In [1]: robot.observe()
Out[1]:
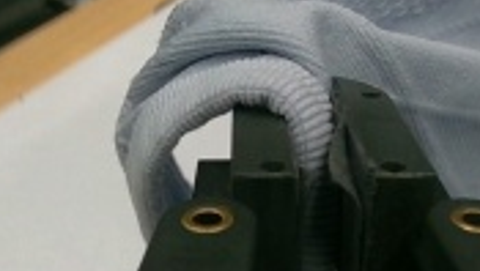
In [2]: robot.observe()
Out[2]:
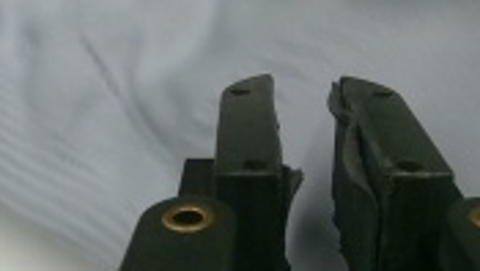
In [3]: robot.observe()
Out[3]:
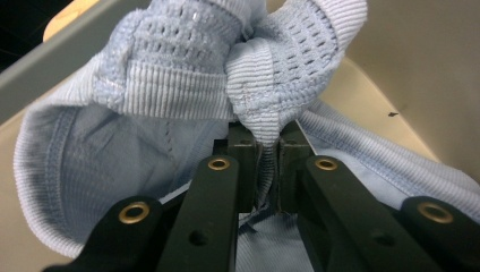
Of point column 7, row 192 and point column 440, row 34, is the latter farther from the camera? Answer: no
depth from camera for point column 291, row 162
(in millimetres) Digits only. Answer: 79
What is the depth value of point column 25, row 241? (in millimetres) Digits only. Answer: 104
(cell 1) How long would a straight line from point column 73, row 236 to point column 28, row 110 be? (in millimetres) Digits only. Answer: 114
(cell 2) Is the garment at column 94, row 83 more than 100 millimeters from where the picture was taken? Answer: yes
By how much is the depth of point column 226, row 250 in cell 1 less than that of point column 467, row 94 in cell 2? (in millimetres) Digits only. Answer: 90
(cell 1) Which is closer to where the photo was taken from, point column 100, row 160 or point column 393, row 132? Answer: point column 393, row 132
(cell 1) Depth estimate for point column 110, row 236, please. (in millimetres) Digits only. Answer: 275
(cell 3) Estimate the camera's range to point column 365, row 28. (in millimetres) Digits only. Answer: 110
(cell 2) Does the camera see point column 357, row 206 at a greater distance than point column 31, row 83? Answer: no
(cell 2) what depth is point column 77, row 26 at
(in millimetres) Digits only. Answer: 208
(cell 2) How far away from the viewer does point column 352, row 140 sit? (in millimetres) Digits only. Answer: 92
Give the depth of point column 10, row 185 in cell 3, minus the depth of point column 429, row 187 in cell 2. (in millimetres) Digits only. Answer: 24
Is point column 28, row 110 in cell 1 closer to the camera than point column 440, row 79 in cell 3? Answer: no
